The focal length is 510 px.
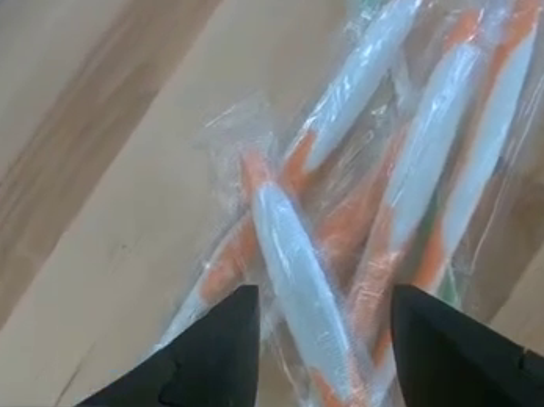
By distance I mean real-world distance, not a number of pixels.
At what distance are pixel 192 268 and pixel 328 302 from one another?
51 millimetres

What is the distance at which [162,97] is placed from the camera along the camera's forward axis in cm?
17.5

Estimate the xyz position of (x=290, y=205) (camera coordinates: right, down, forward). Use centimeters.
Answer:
(0.5, 0.1, 14.2)

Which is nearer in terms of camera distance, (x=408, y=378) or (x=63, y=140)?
(x=408, y=378)

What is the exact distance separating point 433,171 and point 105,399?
0.385ft

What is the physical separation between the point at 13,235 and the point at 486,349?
159 mm

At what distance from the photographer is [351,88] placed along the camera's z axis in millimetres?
153

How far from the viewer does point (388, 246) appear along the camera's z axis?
0.494ft

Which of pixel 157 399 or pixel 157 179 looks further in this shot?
pixel 157 179

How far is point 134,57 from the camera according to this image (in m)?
0.18

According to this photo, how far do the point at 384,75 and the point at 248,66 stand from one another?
0.05 meters

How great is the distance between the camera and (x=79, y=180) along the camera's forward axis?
0.575 ft

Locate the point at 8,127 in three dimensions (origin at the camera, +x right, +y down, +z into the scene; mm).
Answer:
(-92, -26, 179)

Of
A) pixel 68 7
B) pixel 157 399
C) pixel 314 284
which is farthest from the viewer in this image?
pixel 68 7

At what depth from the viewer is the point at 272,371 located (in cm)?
15.7

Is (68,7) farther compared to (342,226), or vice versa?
(68,7)

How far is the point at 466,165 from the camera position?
148mm

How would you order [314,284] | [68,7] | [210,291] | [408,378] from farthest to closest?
[68,7], [210,291], [314,284], [408,378]

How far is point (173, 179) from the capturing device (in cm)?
17.2

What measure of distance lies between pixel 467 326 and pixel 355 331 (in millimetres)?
68

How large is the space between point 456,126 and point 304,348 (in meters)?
0.08

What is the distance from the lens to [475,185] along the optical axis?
0.15 metres

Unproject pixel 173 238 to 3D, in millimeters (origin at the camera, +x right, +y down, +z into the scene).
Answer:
(-33, 12, 170)
